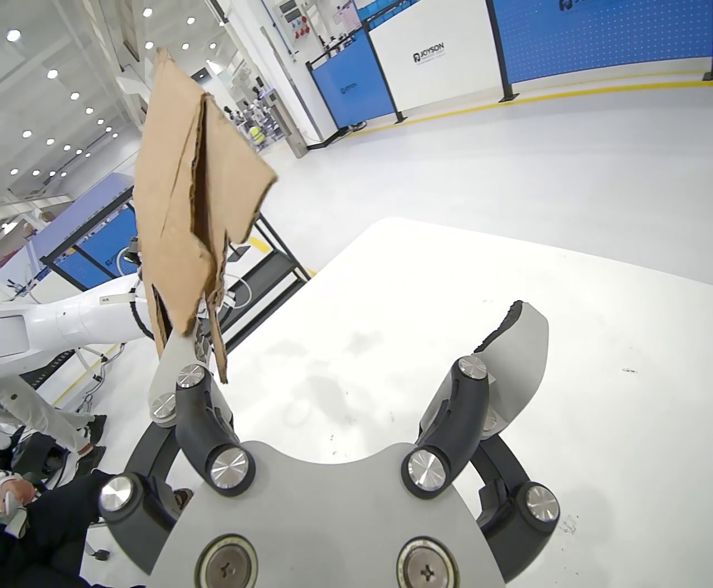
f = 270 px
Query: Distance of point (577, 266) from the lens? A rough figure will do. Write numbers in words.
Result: one foot
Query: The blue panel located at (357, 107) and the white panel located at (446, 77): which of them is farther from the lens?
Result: the blue panel
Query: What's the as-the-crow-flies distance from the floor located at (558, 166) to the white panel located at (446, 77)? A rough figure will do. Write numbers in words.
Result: six feet
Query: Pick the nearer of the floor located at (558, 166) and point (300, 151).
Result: the floor located at (558, 166)
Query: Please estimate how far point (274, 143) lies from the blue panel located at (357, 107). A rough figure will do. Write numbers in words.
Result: seven feet
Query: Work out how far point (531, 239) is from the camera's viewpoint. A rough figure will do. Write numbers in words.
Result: four feet
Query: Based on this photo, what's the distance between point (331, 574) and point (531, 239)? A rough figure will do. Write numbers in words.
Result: five feet
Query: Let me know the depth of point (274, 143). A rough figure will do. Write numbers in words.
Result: seventeen feet
